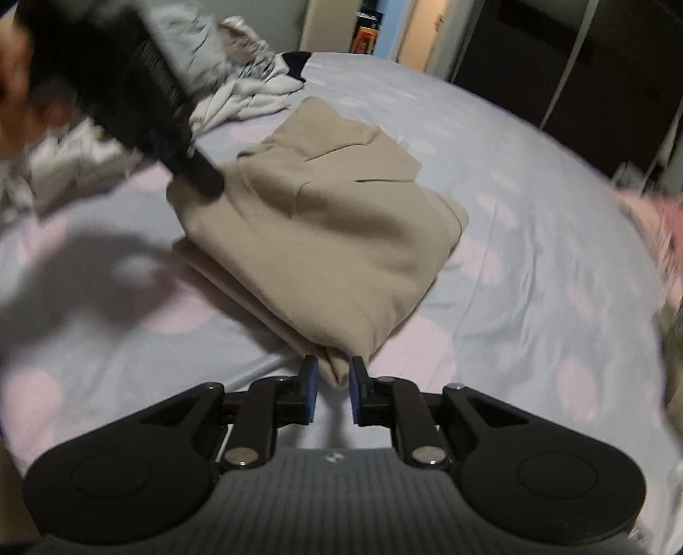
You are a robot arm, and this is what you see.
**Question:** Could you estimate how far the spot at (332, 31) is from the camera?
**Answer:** roughly 1471 millimetres

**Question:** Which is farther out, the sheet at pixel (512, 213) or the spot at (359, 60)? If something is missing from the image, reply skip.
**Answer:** the spot at (359, 60)

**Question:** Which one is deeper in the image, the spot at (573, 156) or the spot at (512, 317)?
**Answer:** the spot at (573, 156)

